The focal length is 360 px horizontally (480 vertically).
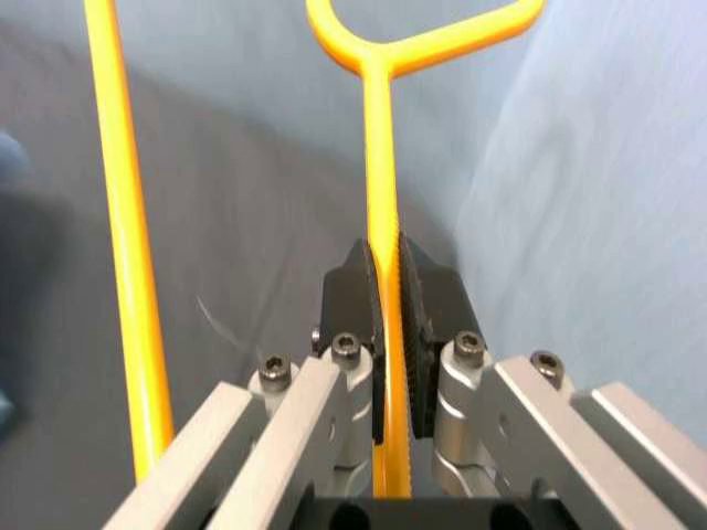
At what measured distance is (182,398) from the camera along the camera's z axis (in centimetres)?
23.8

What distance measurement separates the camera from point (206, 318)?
0.892 feet

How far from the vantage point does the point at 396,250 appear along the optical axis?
0.136 metres

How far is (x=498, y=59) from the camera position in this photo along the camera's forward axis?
0.358 meters

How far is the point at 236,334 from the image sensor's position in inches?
10.78

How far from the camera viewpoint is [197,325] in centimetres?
26.7

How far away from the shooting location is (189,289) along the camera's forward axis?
0.279 metres

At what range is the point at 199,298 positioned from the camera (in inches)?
10.95
